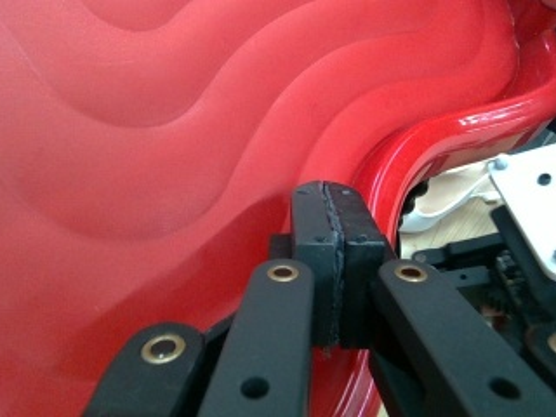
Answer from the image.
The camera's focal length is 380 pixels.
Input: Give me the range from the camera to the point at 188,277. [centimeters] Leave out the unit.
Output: 12.5
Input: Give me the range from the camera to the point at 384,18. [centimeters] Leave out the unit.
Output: 15.3
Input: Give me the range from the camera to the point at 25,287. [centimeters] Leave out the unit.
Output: 10.5
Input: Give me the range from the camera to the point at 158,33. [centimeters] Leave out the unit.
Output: 11.4
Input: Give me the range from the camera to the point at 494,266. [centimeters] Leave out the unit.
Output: 17.3
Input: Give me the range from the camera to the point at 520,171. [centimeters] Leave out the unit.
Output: 13.3
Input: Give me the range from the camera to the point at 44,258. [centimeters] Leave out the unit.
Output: 10.6
